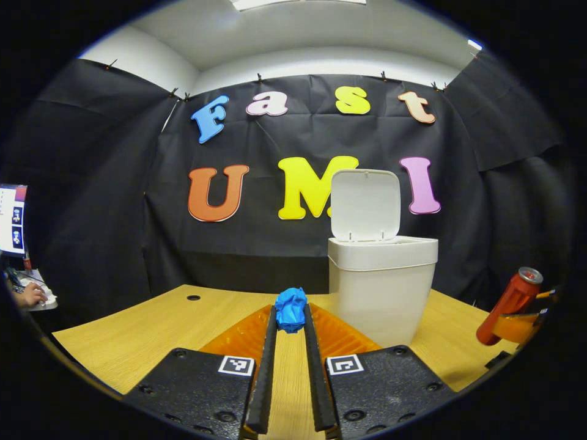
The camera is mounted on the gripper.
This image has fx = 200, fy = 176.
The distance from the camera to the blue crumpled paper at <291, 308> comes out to 13.0 centimeters.
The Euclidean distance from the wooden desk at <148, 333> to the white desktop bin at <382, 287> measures 52.3 centimeters.
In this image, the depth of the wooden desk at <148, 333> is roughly 29.1 centimeters.
